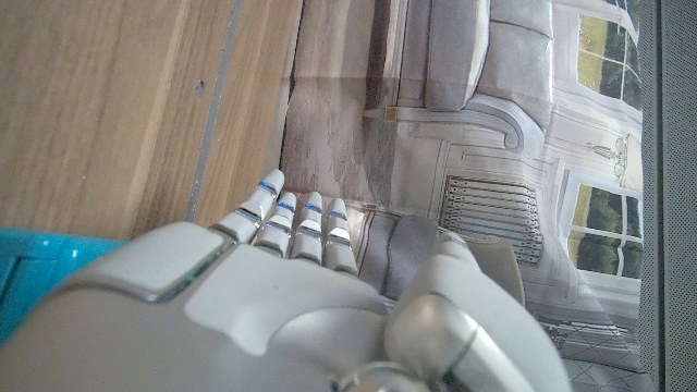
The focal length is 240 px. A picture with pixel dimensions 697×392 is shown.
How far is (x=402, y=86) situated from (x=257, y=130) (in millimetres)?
292

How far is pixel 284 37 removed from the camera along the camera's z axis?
48.7 cm

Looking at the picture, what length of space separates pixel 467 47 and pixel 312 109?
33.3cm

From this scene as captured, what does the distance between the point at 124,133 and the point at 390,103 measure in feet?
1.439

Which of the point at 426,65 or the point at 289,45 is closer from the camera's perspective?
the point at 426,65

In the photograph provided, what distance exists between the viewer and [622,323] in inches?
20.53

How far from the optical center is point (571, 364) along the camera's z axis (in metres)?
0.485

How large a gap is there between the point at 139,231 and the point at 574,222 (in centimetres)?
71.7

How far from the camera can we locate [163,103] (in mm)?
178

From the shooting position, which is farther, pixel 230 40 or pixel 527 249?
pixel 527 249

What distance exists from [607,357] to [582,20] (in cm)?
65.2

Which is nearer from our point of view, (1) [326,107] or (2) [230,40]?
(2) [230,40]

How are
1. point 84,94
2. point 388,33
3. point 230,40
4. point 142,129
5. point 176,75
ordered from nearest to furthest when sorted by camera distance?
point 84,94
point 142,129
point 176,75
point 230,40
point 388,33

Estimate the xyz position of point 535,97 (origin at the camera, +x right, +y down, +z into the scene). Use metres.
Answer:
(0.379, -0.191, 0.478)

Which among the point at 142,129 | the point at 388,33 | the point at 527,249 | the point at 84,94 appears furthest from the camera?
the point at 388,33

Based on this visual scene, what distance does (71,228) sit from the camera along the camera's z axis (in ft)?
0.412

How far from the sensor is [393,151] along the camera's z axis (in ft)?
1.643

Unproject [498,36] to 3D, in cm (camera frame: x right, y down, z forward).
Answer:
(31.2, -30.9, 48.8)

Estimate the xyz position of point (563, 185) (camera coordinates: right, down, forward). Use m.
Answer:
(0.457, -0.031, 0.502)

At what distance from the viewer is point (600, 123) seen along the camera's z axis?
1.688 ft

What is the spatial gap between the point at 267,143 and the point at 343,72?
0.211 m

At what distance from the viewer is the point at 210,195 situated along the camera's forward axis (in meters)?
0.283

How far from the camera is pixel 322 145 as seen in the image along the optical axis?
517 millimetres
